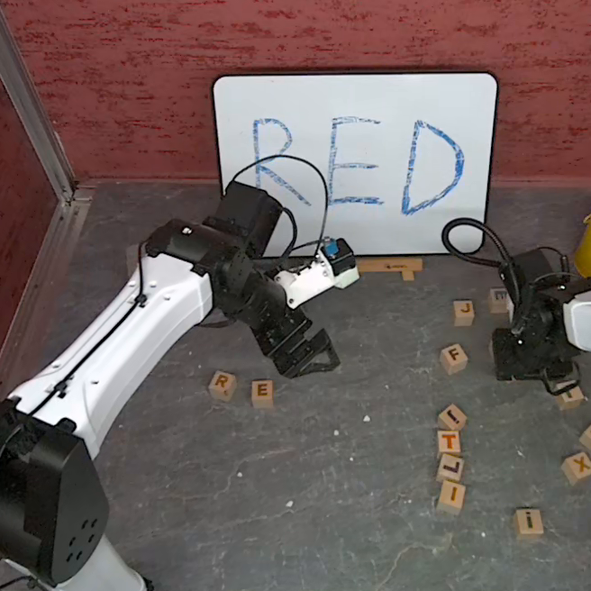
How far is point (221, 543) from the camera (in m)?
0.832
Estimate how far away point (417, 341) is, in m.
1.019
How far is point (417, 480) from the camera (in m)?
0.884
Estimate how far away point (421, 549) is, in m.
0.829
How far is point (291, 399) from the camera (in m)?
0.959
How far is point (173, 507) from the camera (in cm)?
86.0
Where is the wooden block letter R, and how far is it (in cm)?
(222, 386), 94.1 cm
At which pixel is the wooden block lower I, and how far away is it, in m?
(453, 493), 0.844 m
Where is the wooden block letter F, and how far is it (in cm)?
(455, 359), 96.7 cm
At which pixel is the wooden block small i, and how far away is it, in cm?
(529, 522), 82.3 cm
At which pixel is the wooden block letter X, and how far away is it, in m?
(576, 468), 0.870 m
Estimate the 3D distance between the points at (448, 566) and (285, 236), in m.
0.467
